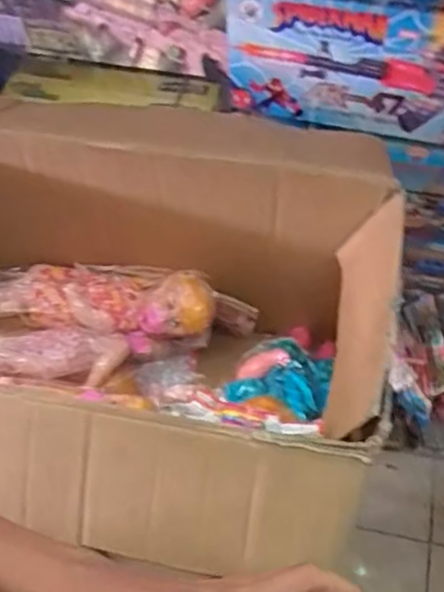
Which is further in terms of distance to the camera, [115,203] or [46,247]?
[46,247]

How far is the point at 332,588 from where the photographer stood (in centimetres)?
40.7

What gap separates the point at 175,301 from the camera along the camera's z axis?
853mm

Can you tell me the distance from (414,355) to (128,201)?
87.1 cm

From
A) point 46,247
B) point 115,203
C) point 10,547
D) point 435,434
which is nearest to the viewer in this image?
point 10,547

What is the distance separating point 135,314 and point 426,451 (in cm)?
93.1

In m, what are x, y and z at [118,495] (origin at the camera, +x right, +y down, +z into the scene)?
(-0.091, 0.176, 0.580)

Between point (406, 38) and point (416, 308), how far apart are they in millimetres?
818

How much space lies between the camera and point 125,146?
725mm

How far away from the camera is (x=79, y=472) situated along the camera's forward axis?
58.4 cm

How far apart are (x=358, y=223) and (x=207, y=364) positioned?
33.7 cm

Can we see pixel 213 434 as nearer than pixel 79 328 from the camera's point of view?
Yes

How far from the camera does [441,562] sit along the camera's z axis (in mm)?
1406

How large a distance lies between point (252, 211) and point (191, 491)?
33.9 cm

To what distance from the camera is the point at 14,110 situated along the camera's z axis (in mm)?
802

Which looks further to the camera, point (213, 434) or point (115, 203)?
point (115, 203)

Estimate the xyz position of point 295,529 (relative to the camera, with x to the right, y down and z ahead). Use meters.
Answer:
(0.062, 0.197, 0.557)

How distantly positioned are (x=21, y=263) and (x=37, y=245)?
45 mm

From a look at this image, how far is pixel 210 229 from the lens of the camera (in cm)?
81.3

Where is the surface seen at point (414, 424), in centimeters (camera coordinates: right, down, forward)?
(44.3, 29.3, 151.5)

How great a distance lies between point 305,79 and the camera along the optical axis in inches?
34.64

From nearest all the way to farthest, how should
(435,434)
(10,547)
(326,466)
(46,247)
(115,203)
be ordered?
(10,547), (326,466), (115,203), (46,247), (435,434)

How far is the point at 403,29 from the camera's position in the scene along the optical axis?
2.559 feet
